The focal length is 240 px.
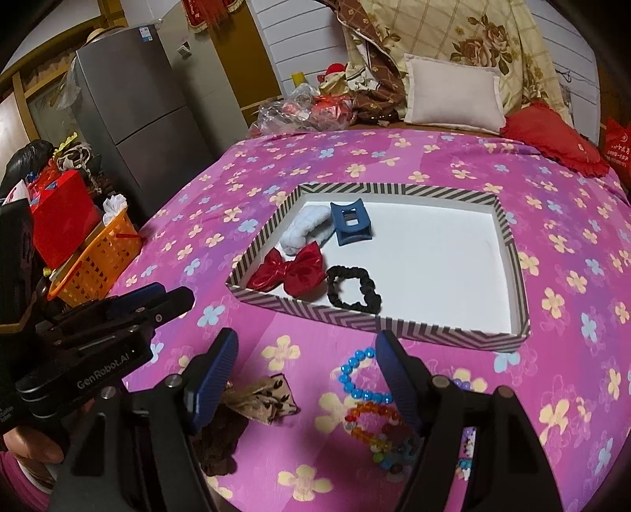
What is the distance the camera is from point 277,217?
1.186ft

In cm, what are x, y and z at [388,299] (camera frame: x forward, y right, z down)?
(24.7, 9.0, 3.2)

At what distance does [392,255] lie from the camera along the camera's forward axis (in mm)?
285

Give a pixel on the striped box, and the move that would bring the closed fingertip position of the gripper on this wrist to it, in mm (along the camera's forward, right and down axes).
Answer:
(509,236), offset (80, 244, -75)

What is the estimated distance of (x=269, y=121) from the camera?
2.702 feet

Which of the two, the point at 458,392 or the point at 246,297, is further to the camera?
the point at 246,297

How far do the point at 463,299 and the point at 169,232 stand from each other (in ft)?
2.006

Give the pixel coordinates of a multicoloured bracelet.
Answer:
(375,427)

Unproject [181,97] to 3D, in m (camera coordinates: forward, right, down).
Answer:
(1.043, -0.745, -1.047)

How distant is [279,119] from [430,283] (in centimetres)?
89.9

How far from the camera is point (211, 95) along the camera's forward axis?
4.205 ft

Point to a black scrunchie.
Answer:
(354, 288)

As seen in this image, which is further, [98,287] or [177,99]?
[177,99]

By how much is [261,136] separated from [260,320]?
0.840m

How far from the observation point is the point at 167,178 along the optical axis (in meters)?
1.153

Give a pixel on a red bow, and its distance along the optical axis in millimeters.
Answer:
(290, 270), 285 millimeters

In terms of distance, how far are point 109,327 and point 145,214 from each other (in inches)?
54.78

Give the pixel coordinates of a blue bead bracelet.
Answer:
(361, 376)

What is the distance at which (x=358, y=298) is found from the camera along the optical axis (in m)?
0.257

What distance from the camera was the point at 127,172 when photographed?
94.5cm

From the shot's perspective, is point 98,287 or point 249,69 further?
point 249,69

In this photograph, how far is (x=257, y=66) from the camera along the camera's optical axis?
38.96 inches

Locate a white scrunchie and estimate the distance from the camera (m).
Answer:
[306,229], 0.302 m
